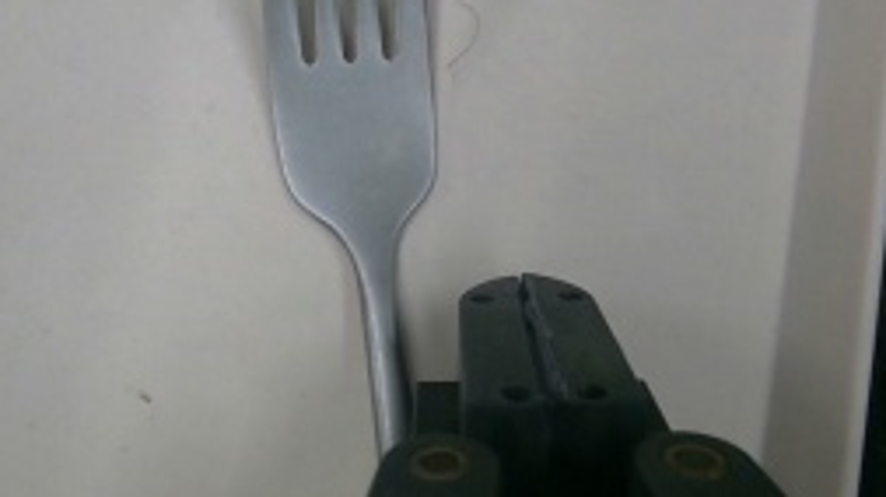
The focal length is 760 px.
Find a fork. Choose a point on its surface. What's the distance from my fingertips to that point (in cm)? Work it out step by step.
Where the fingertips would meet: at (523, 337), depth ≈ 11.4 cm
Fork: at (351, 131), depth ≈ 11.5 cm
Forward = object depth - fingertip depth = 11.5 - 11.4 = 0.1 cm
Right of the fingertips ≈ -2.6 cm
Down from the fingertips ≈ -3.1 cm
Straight-line distance = sqrt(forward^2 + right^2 + down^2) = sqrt(0.1^2 + (-2.6)^2 + (-3.1)^2) = 4.0 cm
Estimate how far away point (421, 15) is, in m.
0.119
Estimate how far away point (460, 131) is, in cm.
11.9
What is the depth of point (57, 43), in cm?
11.0
